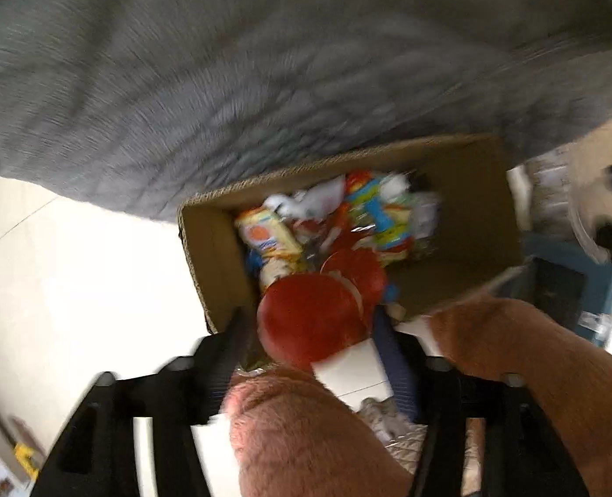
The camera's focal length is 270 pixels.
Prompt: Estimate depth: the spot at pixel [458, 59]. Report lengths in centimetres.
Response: Seen from the camera, the spot at pixel [458, 59] lies at a depth of 8.7 centimeters.

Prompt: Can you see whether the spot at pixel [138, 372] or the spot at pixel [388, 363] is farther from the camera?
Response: For the spot at pixel [138, 372] versus the spot at pixel [388, 363], the deeper object is the spot at pixel [138, 372].

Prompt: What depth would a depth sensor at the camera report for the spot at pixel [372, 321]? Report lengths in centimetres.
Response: From the viewpoint of this photo, the spot at pixel [372, 321] is 10.5 centimeters away.

